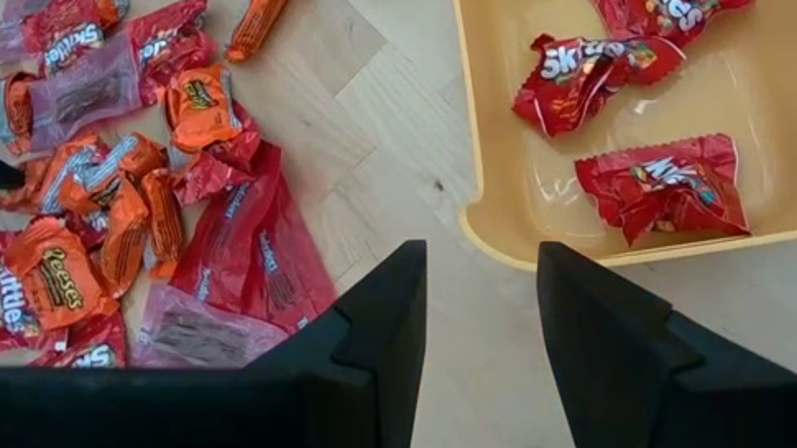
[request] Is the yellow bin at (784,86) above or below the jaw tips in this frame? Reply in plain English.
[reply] In the frame, the yellow bin at (784,86) is above the jaw tips.
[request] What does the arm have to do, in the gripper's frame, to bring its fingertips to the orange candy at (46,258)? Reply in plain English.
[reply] Travel 0.266 metres to the left, 0.121 metres down and 0.203 metres forward.
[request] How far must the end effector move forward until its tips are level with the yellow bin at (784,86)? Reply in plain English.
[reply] Roughly 0.125 metres ahead of the tips.
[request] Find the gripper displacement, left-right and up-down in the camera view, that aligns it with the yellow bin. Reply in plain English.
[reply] Slide 0.137 metres to the right and 0.010 metres up.
